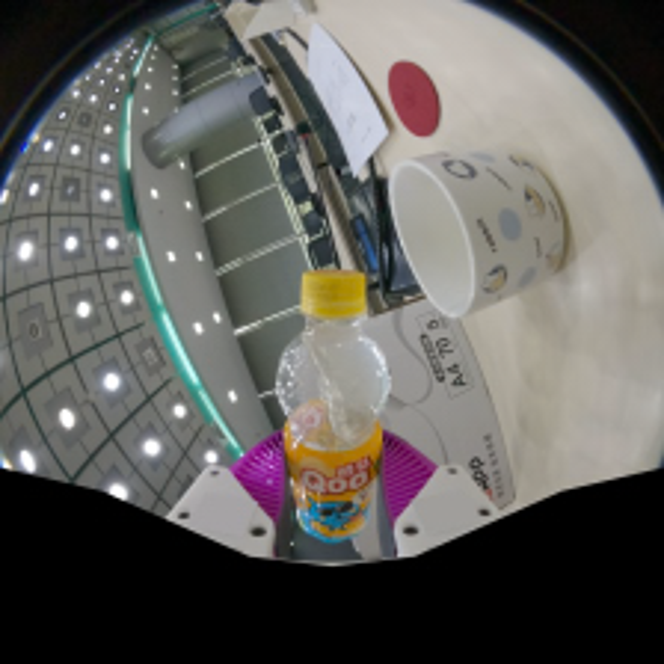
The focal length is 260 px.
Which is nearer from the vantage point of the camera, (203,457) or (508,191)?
(508,191)

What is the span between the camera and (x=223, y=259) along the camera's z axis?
5.026 m

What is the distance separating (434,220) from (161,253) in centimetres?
414.6

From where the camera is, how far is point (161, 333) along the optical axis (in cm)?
305.4

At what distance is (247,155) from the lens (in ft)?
15.742

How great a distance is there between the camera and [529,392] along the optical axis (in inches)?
7.03

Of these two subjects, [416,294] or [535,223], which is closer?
[535,223]

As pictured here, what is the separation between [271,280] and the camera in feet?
16.505

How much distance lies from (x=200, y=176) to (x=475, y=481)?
6.958 meters

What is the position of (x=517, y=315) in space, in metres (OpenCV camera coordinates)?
(0.152, -0.013, 0.173)

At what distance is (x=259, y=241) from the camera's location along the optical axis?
498.3 cm

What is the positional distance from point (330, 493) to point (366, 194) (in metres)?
0.410

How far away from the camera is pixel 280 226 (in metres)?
4.953

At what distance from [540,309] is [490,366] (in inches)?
4.91

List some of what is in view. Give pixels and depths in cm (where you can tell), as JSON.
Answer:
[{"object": "bottle", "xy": [336, 416]}, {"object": "cup", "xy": [466, 226], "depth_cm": 8.3}]

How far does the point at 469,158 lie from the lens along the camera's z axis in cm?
8.7

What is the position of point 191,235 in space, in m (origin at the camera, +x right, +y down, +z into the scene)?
(-2.769, -1.872, 4.286)

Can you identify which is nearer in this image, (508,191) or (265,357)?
(508,191)
